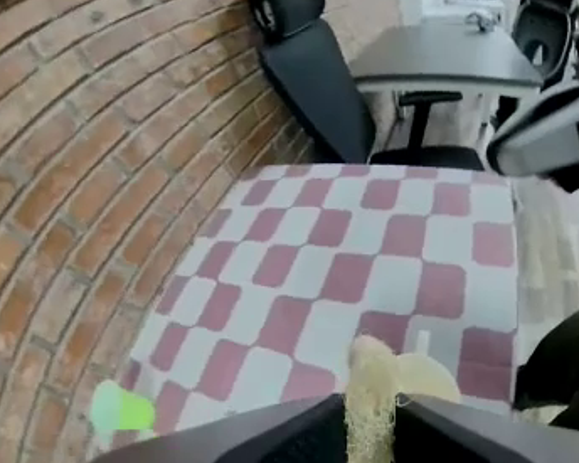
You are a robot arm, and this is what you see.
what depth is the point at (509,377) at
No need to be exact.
19 cm.
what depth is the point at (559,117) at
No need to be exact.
9 cm.
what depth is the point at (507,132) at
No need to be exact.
13 cm.
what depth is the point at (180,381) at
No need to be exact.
37 cm.
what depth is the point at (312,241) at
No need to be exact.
45 cm.
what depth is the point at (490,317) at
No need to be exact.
24 cm.
